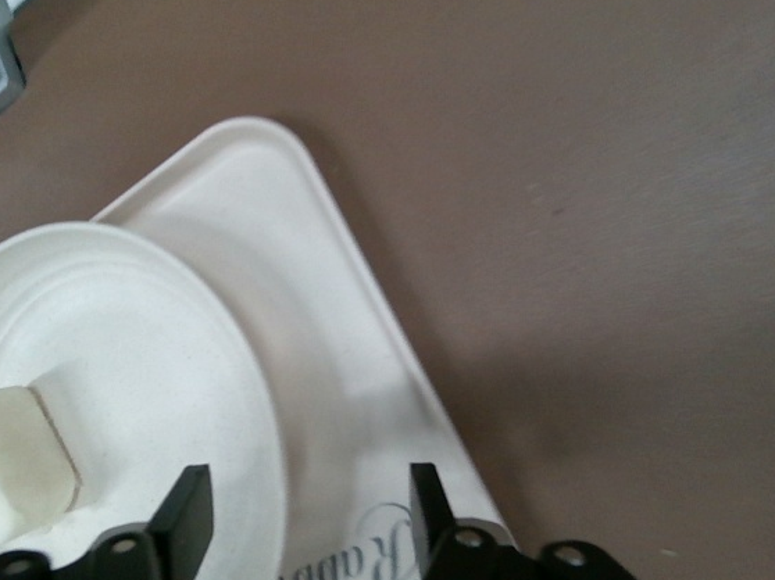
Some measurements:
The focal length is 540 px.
Along the approach vector, what's the offset from the TCP to the plate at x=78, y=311 in inches? Digits only. -> 3.4
Move the end effector until it points at the plate — how far in each direction, sideways and vertical in inches? Digits only. Positive means left and up. -> [+4.3, +1.6]
Along the approach vector, what's the offset from the TCP to the tray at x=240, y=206 in inches? Digits only. -> 2.9
The tray is to the right of the end effector, true? -> no
Seen from my wrist camera, is the tray above or below my line, and how far in inches? Digits only. Count up as positive. -> +3.5
